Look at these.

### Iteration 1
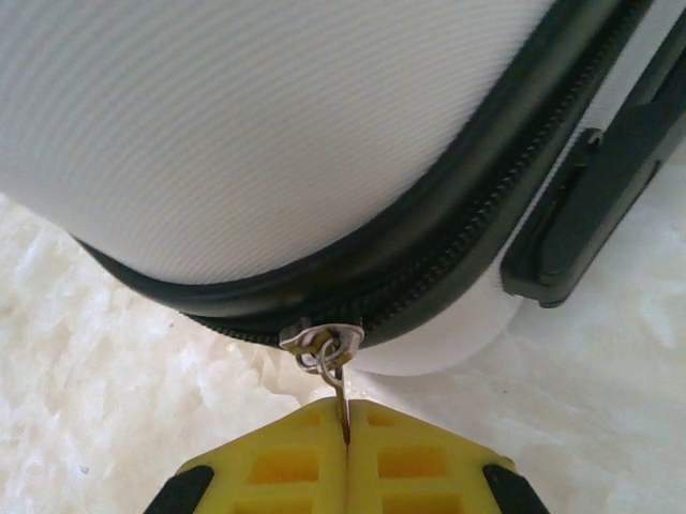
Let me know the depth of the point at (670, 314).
0.147 m
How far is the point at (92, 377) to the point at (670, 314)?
0.283 m

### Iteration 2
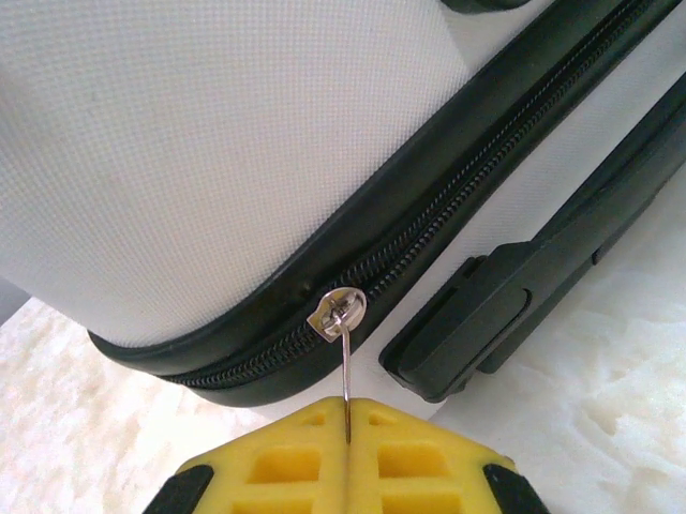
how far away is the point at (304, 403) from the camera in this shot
0.115 m
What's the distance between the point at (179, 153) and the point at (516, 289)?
0.096 m
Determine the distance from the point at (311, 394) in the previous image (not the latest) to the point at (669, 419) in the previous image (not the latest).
0.130 m
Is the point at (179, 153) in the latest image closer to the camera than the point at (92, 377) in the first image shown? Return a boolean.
true
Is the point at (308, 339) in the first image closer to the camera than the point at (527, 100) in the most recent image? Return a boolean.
true
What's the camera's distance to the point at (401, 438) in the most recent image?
0.072 m
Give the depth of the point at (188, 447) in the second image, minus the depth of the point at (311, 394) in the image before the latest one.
0.057 m
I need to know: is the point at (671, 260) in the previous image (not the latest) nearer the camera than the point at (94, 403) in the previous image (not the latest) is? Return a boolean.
true
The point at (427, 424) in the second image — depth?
0.077 m
